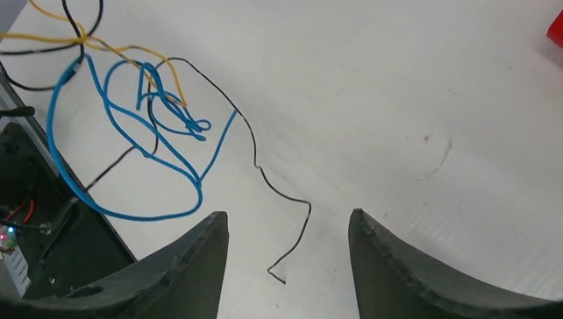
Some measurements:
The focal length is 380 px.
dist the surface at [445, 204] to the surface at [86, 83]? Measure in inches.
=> Approximately 16.4 inches
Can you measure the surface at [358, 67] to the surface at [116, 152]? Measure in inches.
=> Approximately 10.3 inches
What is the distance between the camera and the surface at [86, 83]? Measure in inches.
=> Approximately 17.9 inches
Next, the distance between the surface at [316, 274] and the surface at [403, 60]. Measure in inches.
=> Approximately 6.8 inches
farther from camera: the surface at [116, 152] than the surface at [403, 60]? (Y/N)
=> Y
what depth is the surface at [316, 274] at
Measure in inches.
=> Approximately 10.7 inches
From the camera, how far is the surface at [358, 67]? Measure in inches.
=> Approximately 11.8 inches
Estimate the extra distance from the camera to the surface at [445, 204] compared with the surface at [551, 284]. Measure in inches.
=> Approximately 1.4 inches
